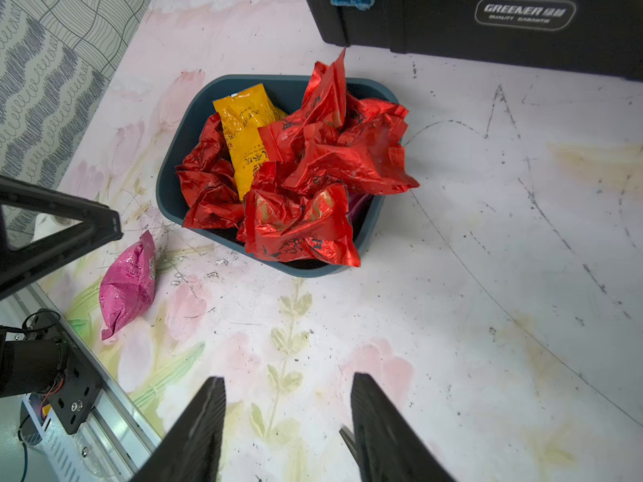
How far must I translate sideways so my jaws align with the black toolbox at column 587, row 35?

Best guess: 21.4 cm to the right.

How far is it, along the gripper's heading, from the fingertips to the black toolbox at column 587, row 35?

About 17.0 cm, forward only.

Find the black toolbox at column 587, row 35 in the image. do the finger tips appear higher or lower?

The finger tips are lower in the image.

